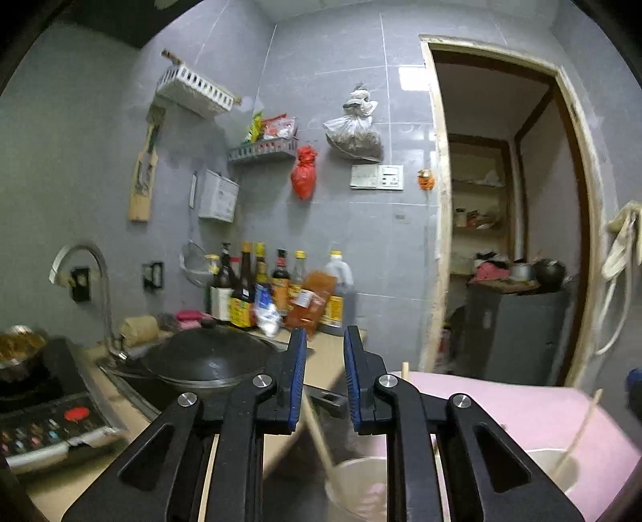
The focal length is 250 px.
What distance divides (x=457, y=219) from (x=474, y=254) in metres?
0.330

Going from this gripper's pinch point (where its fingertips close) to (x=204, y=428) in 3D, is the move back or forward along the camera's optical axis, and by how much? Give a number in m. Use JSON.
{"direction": "back", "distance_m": 0.069}

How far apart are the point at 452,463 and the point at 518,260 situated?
6.907ft

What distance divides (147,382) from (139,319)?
9.15 inches

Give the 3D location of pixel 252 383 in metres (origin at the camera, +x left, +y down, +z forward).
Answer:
(0.024, 0.039, 0.076)

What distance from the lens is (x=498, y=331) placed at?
920 millimetres

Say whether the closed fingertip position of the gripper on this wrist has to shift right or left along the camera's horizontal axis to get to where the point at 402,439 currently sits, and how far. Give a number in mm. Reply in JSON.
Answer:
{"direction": "right", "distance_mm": 22}

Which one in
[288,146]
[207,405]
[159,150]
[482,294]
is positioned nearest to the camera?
[207,405]

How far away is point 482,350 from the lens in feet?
3.426

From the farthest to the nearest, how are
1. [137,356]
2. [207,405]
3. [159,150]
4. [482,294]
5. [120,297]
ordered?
[482,294], [159,150], [120,297], [137,356], [207,405]

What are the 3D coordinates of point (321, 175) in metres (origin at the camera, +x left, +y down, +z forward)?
(0.003, -0.332, 0.811)

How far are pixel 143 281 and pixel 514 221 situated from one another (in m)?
2.290

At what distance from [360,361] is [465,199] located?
2.170 m

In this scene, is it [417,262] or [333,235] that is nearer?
[417,262]

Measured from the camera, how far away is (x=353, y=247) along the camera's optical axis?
79.0 cm

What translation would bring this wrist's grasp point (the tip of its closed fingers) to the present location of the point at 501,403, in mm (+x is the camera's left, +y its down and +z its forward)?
(-323, 204, 177)

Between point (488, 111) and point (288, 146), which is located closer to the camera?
point (288, 146)

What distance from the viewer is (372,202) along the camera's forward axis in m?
0.760

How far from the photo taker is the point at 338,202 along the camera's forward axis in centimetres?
79.8

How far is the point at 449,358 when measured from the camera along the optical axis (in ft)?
4.939

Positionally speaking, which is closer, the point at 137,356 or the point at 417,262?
the point at 137,356

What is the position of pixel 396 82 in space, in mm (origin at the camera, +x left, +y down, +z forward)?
(-278, -706, 693)

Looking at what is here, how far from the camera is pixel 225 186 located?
74.6 centimetres

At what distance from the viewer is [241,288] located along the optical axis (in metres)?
0.692

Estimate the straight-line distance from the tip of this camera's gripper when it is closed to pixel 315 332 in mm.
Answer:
629

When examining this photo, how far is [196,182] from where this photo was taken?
698 mm

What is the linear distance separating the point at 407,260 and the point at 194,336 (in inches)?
24.74
